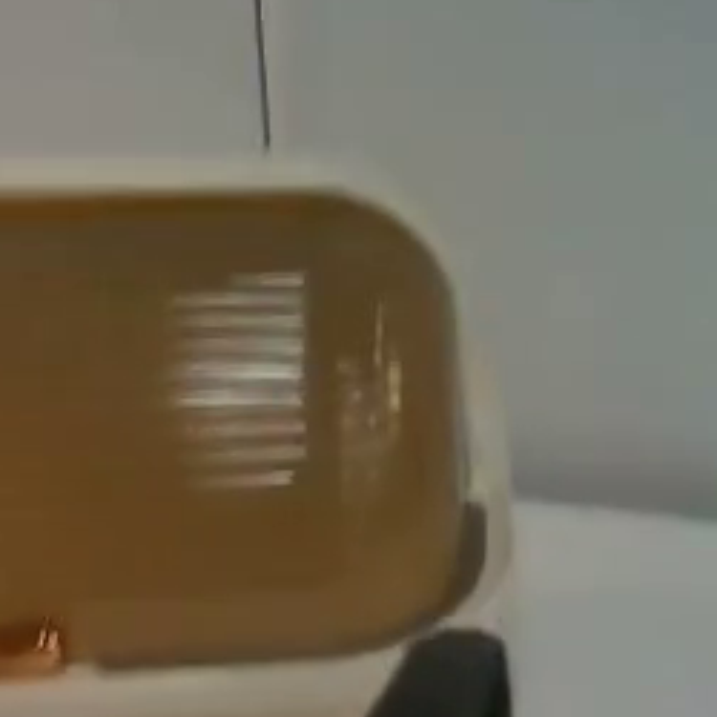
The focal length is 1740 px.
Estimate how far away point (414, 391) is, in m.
0.623
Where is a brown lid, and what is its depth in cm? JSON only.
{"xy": [113, 428], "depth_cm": 58.8}
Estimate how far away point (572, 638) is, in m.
0.811
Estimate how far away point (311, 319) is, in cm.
60.9
